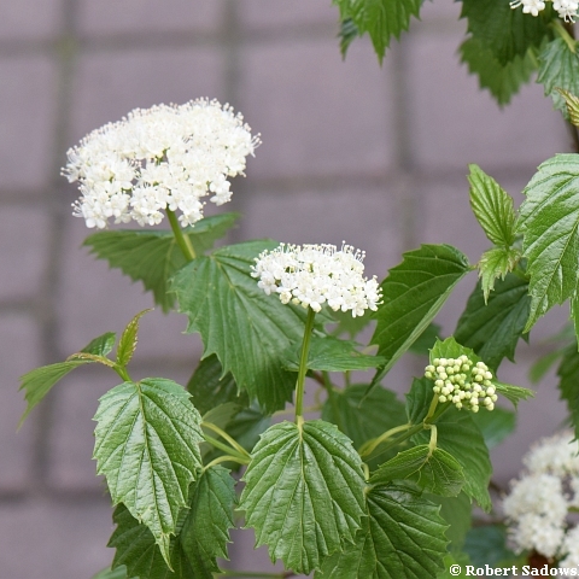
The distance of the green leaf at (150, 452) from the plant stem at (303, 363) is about 0.07 m.
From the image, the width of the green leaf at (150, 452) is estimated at 0.04 m.
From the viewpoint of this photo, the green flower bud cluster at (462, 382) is 0.52 m away.
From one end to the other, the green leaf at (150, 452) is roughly 0.06 m.
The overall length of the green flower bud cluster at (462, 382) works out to 0.03 m.
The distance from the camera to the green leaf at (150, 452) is 0.51 m.
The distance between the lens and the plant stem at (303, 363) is 0.54 m.
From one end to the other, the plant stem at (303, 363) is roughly 0.04 m.
